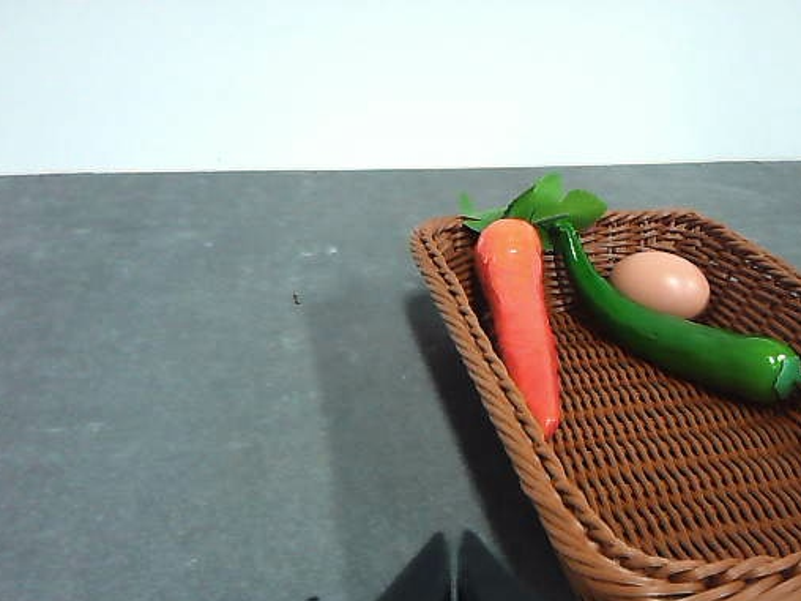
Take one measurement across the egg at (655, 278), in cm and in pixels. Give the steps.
Real size ≈ 5.7 cm
Endpoints: (617, 264), (708, 298)
Size in the image = sqrt((708 - 617)^2 + (298 - 264)^2) = 97 px
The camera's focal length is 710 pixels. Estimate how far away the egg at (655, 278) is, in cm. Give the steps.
Distance = focal length * real size / size in the image = 710 * 5.7 / 97 = 41.7 cm
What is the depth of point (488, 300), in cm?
39.1
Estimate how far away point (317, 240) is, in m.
0.565
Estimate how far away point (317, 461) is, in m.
0.337
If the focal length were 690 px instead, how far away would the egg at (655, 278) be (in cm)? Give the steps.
Distance = focal length * real size / size in the image = 690 * 5.7 / 97 = 40.5 cm
